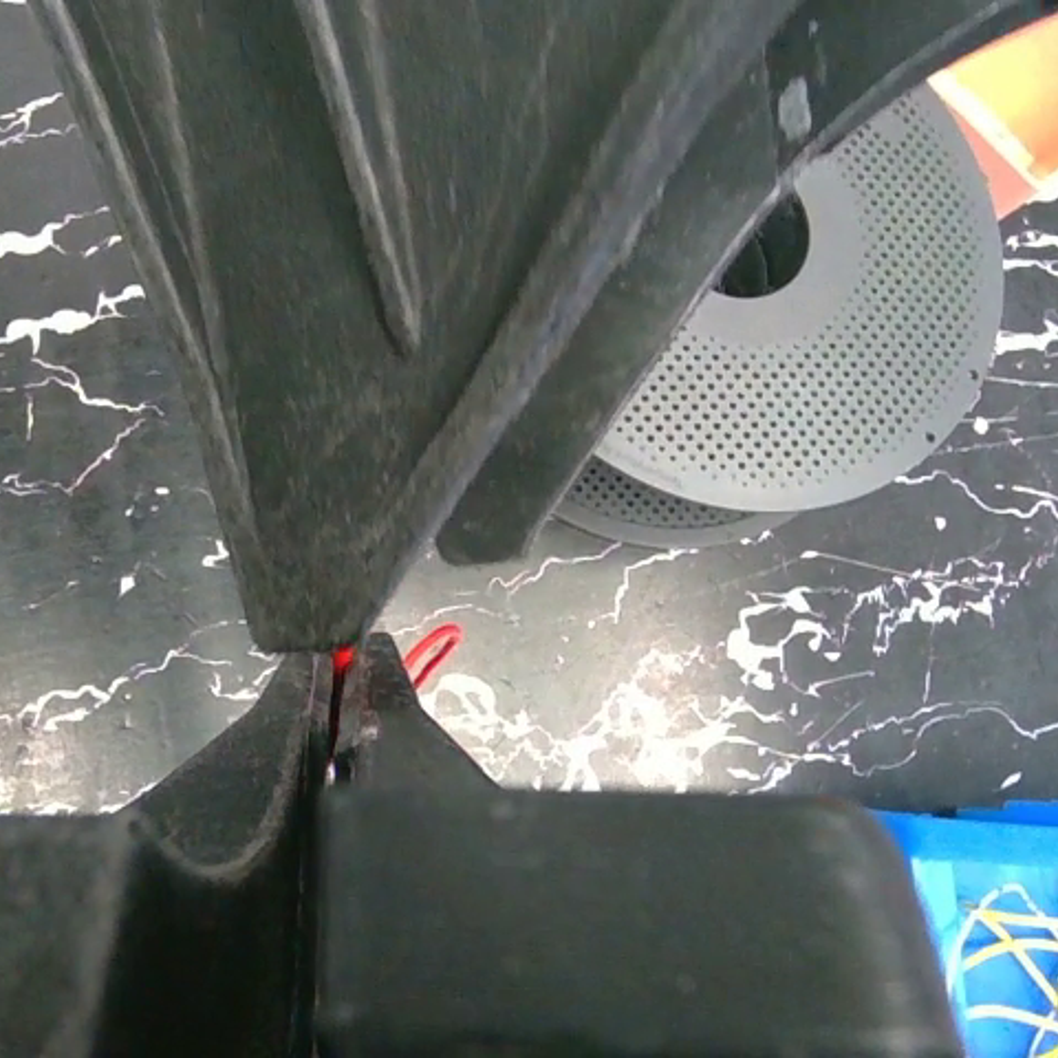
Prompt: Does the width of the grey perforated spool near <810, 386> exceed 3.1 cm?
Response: yes

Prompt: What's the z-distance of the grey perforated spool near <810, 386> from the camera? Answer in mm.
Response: 307 mm

